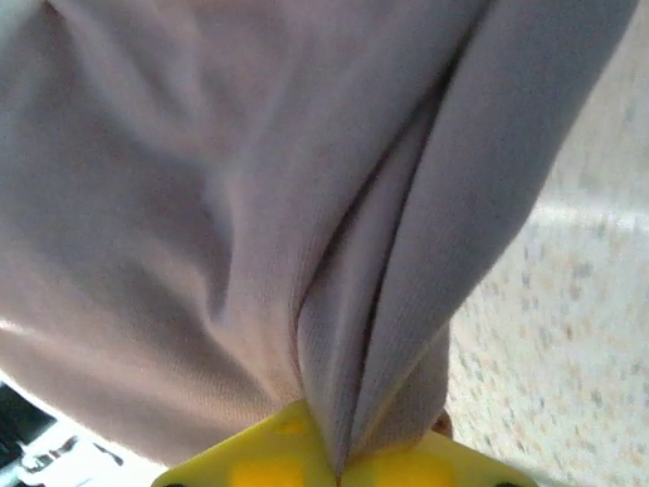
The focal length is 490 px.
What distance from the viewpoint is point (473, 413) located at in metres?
0.202

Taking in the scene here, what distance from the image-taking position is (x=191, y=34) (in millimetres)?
176

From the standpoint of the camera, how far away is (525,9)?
0.101m

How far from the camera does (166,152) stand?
0.187 m

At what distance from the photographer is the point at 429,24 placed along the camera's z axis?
0.112 m

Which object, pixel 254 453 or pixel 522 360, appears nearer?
pixel 254 453

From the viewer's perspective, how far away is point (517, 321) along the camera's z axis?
0.170 metres

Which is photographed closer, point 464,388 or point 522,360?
point 522,360

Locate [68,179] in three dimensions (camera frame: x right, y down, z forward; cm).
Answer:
(-10.0, -2.5, 19.3)

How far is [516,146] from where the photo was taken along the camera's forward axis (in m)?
0.092

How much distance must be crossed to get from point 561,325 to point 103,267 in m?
0.156

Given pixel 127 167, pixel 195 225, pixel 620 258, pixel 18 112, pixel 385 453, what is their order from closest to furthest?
pixel 385 453, pixel 620 258, pixel 195 225, pixel 127 167, pixel 18 112

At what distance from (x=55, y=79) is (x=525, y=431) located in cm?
24.7

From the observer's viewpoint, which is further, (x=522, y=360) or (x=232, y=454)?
(x=522, y=360)

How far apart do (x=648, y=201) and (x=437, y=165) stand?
7.8cm

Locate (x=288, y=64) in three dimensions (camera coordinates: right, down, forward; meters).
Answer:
(-0.011, -0.056, 0.155)

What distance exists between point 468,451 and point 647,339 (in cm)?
10.9

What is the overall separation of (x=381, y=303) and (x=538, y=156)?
43 millimetres

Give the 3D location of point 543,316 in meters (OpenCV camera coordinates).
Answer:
(0.074, 0.025, 0.163)

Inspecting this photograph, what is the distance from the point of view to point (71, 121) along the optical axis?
207mm

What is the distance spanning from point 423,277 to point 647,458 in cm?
14.4

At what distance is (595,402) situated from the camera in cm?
16.7

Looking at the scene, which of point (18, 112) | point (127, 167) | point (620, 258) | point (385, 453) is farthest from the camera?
point (18, 112)
